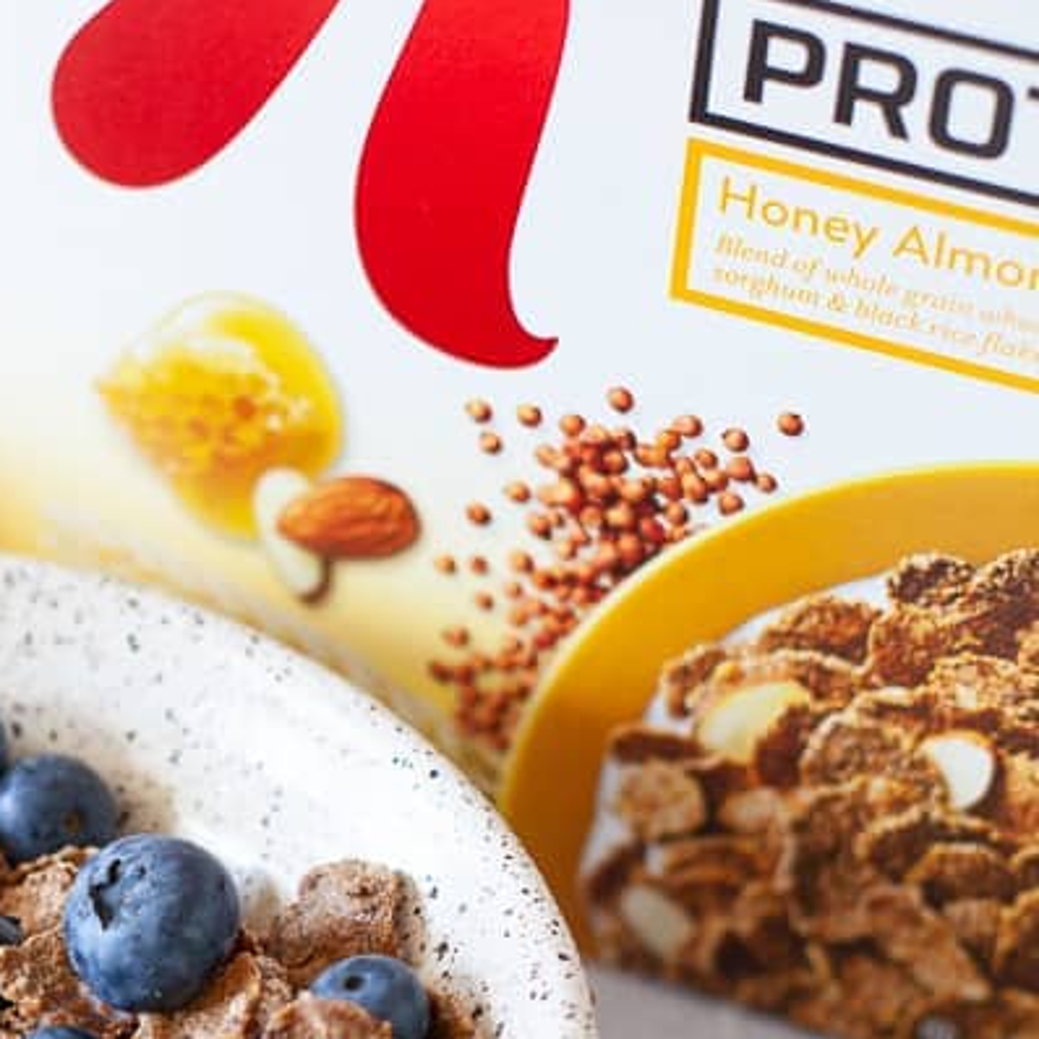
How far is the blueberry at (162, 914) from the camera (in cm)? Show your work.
Edges: (153, 834), (154, 1016)
Real span ≈ 2.1 cm
Span in pixels = √((154 − 153)² + (1016 − 834)²) = 182 px
Focal length ≈ 3940 px
Depth = focal length × real span / span in pixels = 3940 × 2.1 / 182 = 45.5 cm
